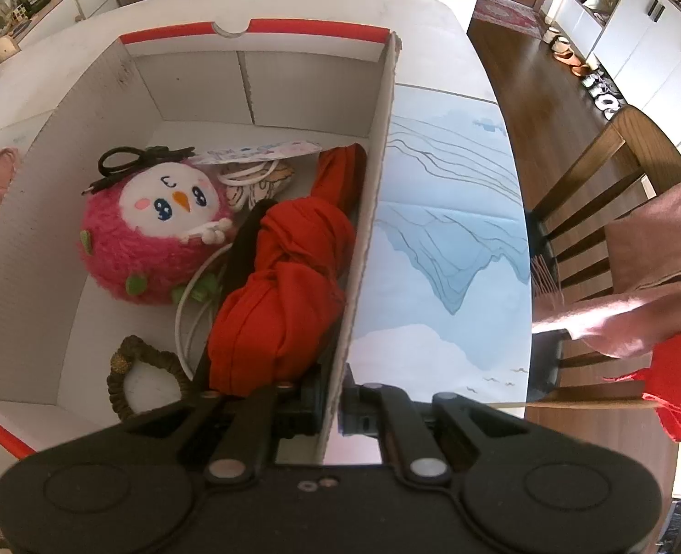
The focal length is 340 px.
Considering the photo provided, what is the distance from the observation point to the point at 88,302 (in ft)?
0.669

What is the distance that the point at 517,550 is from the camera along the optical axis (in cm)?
3.3

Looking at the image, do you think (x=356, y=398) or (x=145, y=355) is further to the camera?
(x=145, y=355)

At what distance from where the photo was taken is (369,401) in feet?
0.322

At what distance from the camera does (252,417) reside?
7.7 centimetres

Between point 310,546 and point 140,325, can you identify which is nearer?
point 310,546

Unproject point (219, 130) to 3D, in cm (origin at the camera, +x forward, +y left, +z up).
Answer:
(26.3, 10.5, 13.0)

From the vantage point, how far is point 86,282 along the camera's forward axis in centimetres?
20.9

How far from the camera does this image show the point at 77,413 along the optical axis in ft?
0.573

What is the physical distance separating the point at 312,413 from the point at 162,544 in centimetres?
6.1

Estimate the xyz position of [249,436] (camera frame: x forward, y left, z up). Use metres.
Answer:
(0.068, 0.021, -0.035)

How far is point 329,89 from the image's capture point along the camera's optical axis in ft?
0.731

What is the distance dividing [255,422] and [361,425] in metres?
0.036

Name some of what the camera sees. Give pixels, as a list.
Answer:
- red-and-white cardboard box (373, 197)
- knotted red cloth (286, 298)
- black cable (126, 158)
- pink plush bird (153, 234)
- brown braided ring (140, 376)

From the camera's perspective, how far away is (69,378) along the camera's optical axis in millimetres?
183

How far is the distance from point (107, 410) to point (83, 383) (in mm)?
31

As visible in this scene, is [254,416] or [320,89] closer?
[254,416]

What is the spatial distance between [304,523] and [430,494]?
0.90 inches
